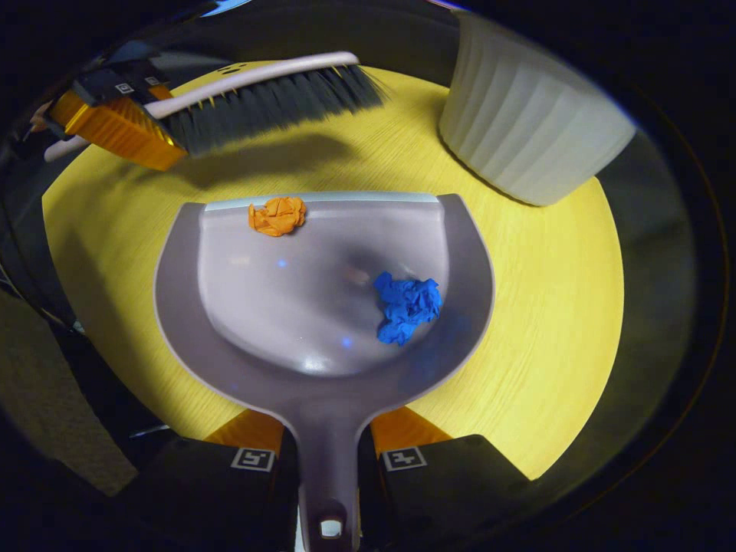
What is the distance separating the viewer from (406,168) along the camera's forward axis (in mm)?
230

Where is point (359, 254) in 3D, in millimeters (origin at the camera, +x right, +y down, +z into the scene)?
(-5, -17, 172)

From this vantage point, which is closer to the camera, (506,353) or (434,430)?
(434,430)

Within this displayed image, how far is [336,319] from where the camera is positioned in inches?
6.25

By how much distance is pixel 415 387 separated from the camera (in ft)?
0.378

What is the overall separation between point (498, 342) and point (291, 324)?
0.168 metres

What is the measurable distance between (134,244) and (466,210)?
307 millimetres

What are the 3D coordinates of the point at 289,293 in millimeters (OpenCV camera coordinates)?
(-53, 13, 159)

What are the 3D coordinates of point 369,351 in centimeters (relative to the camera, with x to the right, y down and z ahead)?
(0.2, 5.6, 15.4)

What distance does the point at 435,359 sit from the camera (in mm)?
132

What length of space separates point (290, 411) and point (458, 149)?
0.994ft

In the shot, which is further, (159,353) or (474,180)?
(474,180)

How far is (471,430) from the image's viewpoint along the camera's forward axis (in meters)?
0.154

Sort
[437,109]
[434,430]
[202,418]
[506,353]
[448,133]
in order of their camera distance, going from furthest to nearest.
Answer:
[437,109], [448,133], [506,353], [202,418], [434,430]

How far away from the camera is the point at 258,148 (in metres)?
0.218

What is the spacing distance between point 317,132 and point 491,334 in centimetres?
29.4

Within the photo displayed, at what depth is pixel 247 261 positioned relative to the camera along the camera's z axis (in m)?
0.159

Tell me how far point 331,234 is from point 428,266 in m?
0.075

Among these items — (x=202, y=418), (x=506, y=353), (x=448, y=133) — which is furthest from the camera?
(x=448, y=133)

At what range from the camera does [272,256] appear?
6.42 inches

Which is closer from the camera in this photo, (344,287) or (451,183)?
(344,287)

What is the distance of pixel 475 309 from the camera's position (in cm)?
14.0

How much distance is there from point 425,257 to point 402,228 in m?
0.030
